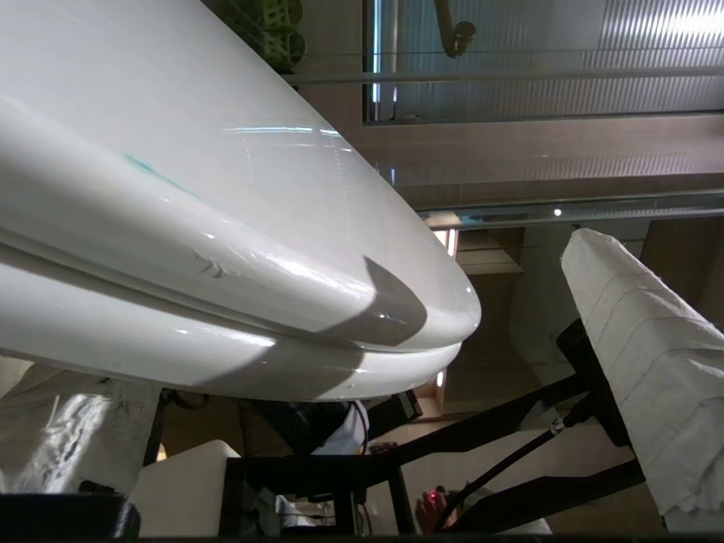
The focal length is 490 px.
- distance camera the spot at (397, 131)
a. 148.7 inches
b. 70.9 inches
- b
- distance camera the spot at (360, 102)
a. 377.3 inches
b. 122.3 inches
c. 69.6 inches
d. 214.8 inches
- c
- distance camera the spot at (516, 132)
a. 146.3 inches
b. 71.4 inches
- b
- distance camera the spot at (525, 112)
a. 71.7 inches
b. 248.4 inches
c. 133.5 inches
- a
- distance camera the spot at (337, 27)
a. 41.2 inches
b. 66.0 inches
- b
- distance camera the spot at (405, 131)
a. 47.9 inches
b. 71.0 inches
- b
